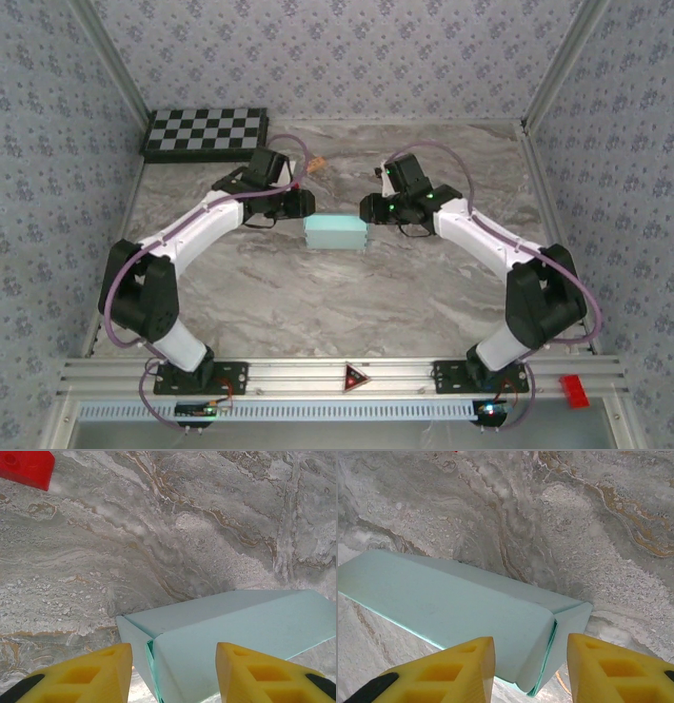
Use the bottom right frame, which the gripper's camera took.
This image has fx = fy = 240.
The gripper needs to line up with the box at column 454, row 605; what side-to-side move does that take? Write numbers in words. left four centimetres
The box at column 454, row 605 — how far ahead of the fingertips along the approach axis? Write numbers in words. four centimetres
